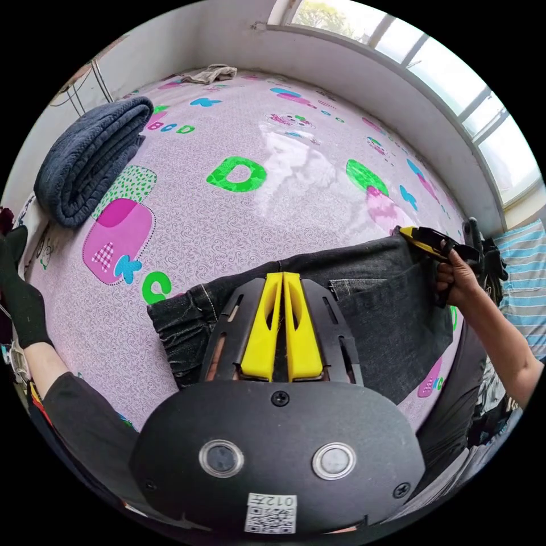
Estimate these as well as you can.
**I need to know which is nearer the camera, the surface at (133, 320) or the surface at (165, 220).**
The surface at (133, 320) is closer.

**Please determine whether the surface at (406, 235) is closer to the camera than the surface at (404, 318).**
no

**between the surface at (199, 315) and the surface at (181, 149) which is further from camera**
The surface at (181, 149) is the farther one.

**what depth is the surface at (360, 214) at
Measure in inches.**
Somewhere near 8.7in.

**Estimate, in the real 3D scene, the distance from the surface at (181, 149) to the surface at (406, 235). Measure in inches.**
approx 15.7in

